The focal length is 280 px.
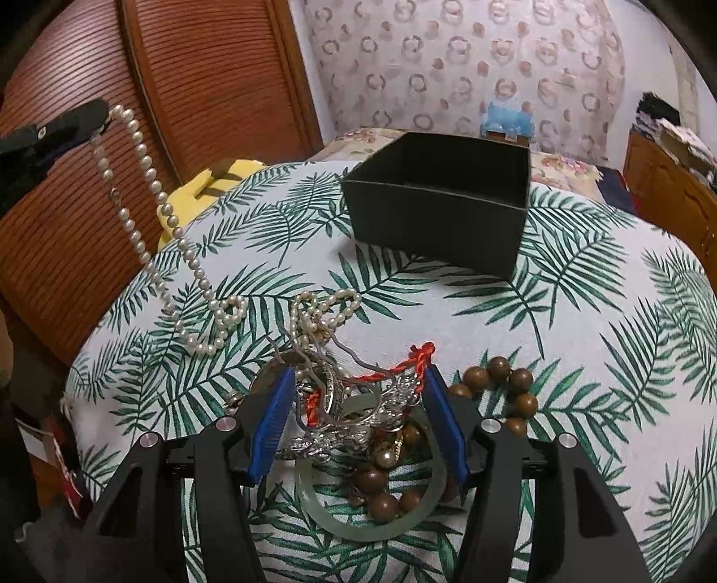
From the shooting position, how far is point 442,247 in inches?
7.10

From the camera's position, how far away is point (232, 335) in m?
0.184

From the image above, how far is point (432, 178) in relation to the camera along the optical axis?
25.7 centimetres

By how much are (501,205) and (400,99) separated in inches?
83.11

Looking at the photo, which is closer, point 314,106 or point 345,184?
point 345,184

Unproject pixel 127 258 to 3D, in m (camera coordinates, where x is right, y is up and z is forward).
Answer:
(-0.702, 0.135, 0.621)

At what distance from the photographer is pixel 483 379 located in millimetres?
121

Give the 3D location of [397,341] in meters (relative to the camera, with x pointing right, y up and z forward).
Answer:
(0.023, -0.023, 0.157)

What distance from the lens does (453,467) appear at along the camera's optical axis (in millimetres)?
65

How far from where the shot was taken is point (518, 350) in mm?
136

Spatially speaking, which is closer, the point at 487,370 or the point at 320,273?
the point at 487,370

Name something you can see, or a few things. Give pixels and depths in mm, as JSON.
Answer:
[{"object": "leaf-print cloth", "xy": [582, 314], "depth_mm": 138}, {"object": "black box", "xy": [441, 215], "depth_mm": 161}]

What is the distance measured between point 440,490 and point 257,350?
0.137m

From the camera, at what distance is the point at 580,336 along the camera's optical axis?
5.11 inches

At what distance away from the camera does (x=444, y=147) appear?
230 millimetres

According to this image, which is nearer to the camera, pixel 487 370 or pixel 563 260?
pixel 487 370

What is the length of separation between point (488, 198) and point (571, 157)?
6.542ft

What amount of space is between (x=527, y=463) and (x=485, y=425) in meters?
0.019
